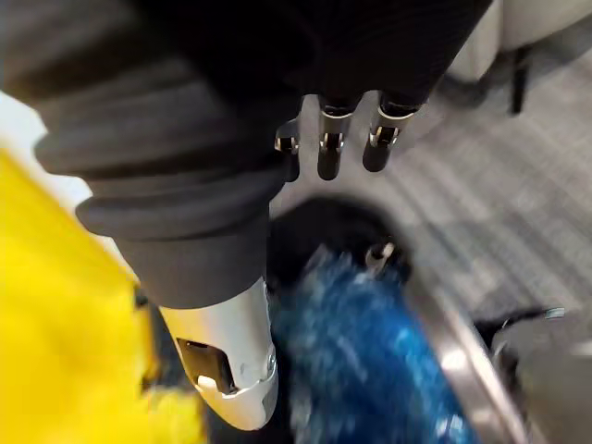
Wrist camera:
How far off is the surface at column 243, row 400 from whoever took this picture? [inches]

4 inches.

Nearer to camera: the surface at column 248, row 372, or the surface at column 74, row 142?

The surface at column 74, row 142.

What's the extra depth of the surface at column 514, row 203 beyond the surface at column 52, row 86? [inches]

25 inches.

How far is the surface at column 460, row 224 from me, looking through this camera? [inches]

27 inches.

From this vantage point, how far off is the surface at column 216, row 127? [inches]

2 inches.

